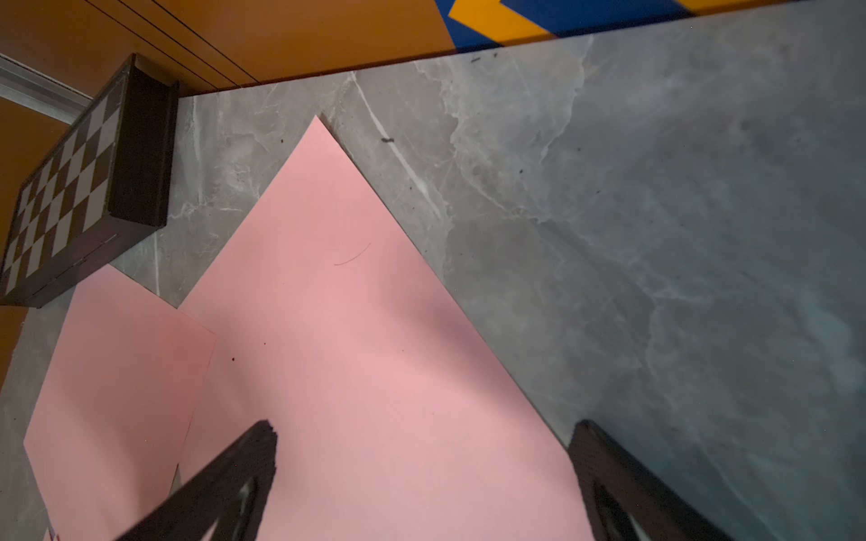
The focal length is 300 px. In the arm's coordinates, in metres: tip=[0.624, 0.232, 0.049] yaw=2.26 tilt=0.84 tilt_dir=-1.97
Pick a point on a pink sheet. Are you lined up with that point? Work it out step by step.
Pink sheet: pixel (419, 449)
Where the gripper would land, going straight down: (461, 417)
Offset right in the picture ~ -0.019 m
Offset up in the picture ~ -0.014 m
Picture right, in the arm's axes = (cos(yaw), sin(yaw)) = (cos(2.26), sin(2.26)) = (-0.636, 0.772)
Picture up, in the arm's axes = (-sin(yaw), cos(yaw)) = (-0.772, -0.636)
Move = offset right * picture right + offset up * picture up = -0.019 * (-0.636, 0.772) + (-0.014) * (-0.772, -0.636) = (0.023, -0.006) m
Goal = tip + move = (0.624, 0.232) + (0.023, -0.006) = (0.647, 0.226) m
Length of the move = sqrt(0.023**2 + (-0.006)**2) = 0.024 m
Lined up (within 0.02 m)? 0.024 >= 0.02, so no
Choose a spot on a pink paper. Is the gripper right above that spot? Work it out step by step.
Pink paper: pixel (122, 387)
Where the gripper would land, going straight down: (461, 417)
Offset right in the picture ~ -0.305 m
Offset up in the picture ~ -0.007 m, ignoring height (the point only appears above the landing spot because of the viewpoint)
Picture right, in the arm's axes = (cos(yaw), sin(yaw)) = (cos(2.26), sin(2.26)) = (-0.636, 0.772)
Picture up, in the arm's axes = (-sin(yaw), cos(yaw)) = (-0.772, -0.636)
Move = offset right * picture right + offset up * picture up = -0.305 * (-0.636, 0.772) + (-0.007) * (-0.772, -0.636) = (0.199, -0.231) m
Goal = tip + move = (0.624, 0.232) + (0.199, -0.231) = (0.823, 0.001) m
Length of the move = sqrt(0.199**2 + (-0.231)**2) = 0.305 m
Lined up (within 0.02 m)? 0.305 >= 0.02, so no
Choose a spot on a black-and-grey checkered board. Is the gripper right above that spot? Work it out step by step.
Black-and-grey checkered board: pixel (85, 162)
Where the gripper would land, going straight down: (461, 417)
Offset right in the picture ~ -0.366 m
Offset up in the picture ~ 0.186 m
Picture right, in the arm's axes = (cos(yaw), sin(yaw)) = (cos(2.26), sin(2.26)) = (-0.636, 0.772)
Picture up, in the arm's axes = (-sin(yaw), cos(yaw)) = (-0.772, -0.636)
Move = offset right * picture right + offset up * picture up = -0.366 * (-0.636, 0.772) + 0.186 * (-0.772, -0.636) = (0.089, -0.401) m
Goal = tip + move = (0.624, 0.232) + (0.089, -0.401) = (0.713, -0.169) m
Length of the move = sqrt(0.089**2 + (-0.401)**2) = 0.411 m
Lined up (within 0.02 m)? 0.411 >= 0.02, so no
